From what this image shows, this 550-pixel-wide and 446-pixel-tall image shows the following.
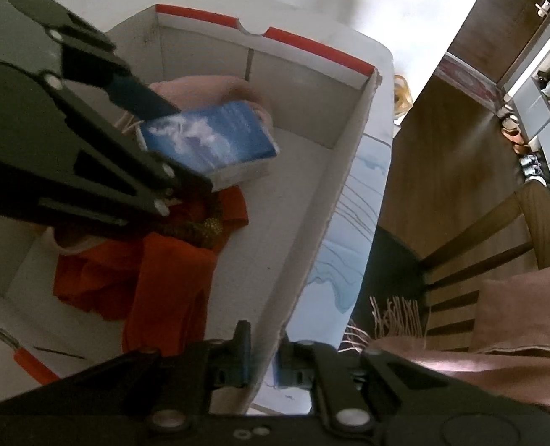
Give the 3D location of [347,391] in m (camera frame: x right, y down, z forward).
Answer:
(0.017, 0.038, 0.063)

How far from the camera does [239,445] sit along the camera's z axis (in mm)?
44

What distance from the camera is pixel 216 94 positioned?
229 millimetres

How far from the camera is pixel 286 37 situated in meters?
0.215

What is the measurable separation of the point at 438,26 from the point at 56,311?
1.324m

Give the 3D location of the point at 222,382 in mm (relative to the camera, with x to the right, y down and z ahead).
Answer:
(-17, 53, 94)

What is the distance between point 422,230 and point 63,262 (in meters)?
1.278

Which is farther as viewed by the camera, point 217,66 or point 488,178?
point 488,178

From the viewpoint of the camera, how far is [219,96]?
0.231 meters

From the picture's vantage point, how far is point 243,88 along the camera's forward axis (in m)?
0.249

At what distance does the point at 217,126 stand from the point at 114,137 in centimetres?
8.7

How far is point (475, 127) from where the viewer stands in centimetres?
173.4

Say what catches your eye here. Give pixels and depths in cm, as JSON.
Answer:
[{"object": "orange cloth", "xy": [159, 287], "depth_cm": 14.8}]

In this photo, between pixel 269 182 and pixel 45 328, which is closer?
pixel 45 328

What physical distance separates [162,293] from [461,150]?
186.7 cm

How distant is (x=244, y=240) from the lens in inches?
9.66

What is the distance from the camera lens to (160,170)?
4.49 inches

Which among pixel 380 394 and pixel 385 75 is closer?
pixel 380 394
